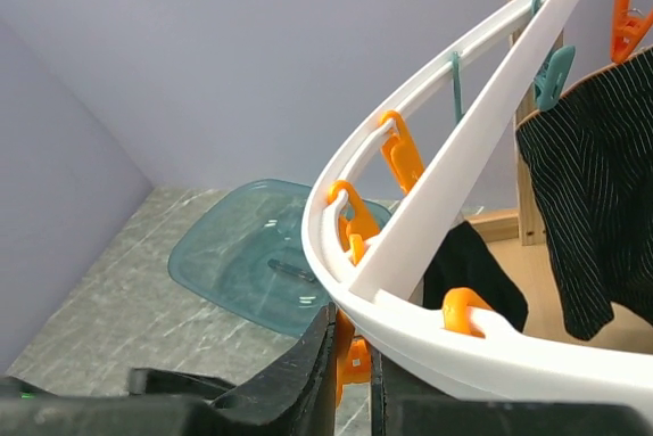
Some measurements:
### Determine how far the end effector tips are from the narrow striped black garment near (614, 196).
Roughly 295 mm.

